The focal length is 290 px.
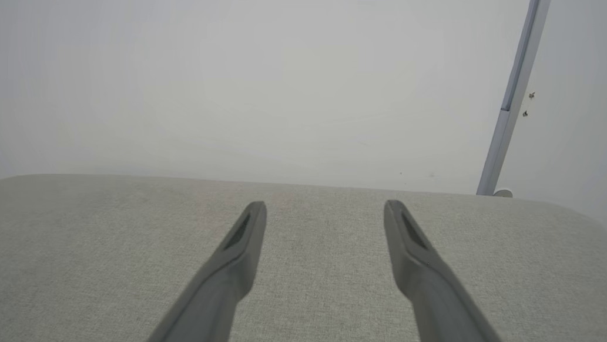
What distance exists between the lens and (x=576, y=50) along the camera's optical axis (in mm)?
520

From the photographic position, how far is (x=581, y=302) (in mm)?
265

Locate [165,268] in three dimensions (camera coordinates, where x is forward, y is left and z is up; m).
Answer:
(0.322, 0.147, -0.103)

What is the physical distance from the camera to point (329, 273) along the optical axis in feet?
1.009

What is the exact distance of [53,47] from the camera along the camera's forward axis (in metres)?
0.594

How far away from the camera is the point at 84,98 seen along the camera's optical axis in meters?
0.638

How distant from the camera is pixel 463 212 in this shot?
1.339ft

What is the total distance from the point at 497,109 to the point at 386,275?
0.433 meters

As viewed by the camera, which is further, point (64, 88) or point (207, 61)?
point (64, 88)

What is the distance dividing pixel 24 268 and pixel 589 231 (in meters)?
0.702

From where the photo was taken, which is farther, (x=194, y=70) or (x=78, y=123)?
(x=78, y=123)

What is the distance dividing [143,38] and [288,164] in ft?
1.235

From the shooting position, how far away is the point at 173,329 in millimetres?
65

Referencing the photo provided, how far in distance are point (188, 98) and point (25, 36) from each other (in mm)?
360

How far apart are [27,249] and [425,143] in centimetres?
64.1

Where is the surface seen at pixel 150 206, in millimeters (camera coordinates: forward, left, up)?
(432, 219, -51)

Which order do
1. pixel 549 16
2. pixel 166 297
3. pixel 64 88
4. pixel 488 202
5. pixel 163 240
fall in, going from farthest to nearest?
pixel 64 88 > pixel 549 16 > pixel 488 202 > pixel 163 240 > pixel 166 297

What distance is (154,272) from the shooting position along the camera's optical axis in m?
0.317

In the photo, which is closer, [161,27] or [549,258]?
[549,258]

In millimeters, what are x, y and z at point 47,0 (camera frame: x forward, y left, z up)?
(550, 494, 328)

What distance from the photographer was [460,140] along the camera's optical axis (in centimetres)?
57.3

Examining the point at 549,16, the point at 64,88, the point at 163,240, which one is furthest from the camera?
the point at 64,88

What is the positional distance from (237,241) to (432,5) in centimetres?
54.6
